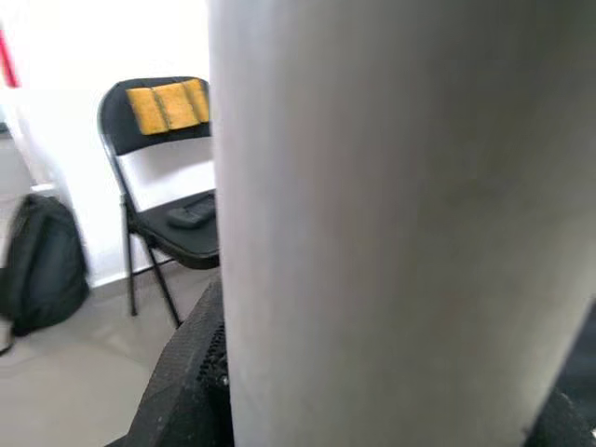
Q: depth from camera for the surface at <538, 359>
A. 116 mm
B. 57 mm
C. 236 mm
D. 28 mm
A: B
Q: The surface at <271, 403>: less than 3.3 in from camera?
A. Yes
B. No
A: A
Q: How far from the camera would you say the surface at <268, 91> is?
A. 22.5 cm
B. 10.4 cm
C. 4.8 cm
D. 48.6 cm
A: C
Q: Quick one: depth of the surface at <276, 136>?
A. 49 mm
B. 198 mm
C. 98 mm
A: A
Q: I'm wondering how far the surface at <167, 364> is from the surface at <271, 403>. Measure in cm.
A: 2.1 cm
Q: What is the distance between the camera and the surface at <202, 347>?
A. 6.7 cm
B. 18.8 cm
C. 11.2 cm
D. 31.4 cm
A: A
